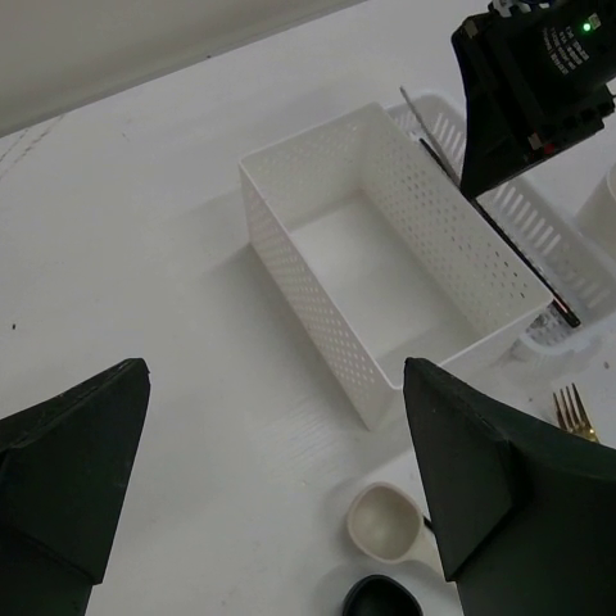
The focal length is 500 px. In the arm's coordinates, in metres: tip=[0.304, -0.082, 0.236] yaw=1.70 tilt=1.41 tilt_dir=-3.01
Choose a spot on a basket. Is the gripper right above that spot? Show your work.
Basket: pixel (388, 266)
Where the gripper would land: (291, 500)
Error right in the image ≈ 0.084 m
Error up in the image ≈ 0.186 m
Image right, in the arm's axes = (cos(yaw), sin(yaw)) = (cos(1.70), sin(1.70)) = (-0.129, 0.992)
Image up, in the arm's axes = (-sin(yaw), cos(yaw)) = (-0.992, -0.129)
Move = error right × image right + error up × image up = 0.084 × (-0.129, 0.992) + 0.186 × (-0.992, -0.129) = (-0.195, 0.059) m
Goal = tip + move = (0.304, -0.082) + (-0.195, 0.059) = (0.109, -0.023) m
Distance to move = √((-0.195)² + 0.059²) = 0.204 m
Lined up (within 0.02 m)? 0.204 ≥ 0.02, so no
